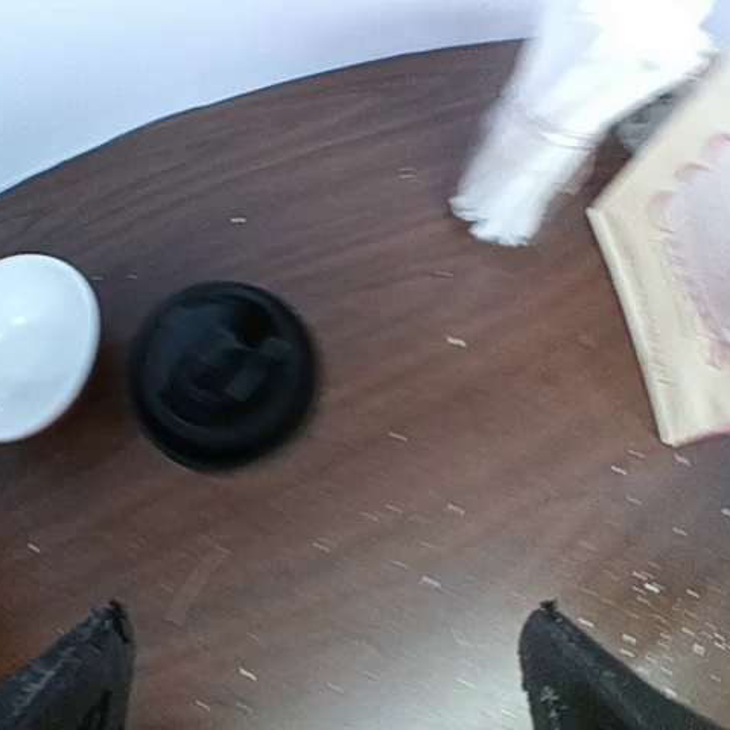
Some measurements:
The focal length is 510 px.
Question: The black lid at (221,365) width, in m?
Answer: In reality, the black lid at (221,365) is 0.083 m wide.

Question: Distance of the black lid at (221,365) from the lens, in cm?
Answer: The distance from the camera to the black lid at (221,365) is 21.4 cm.

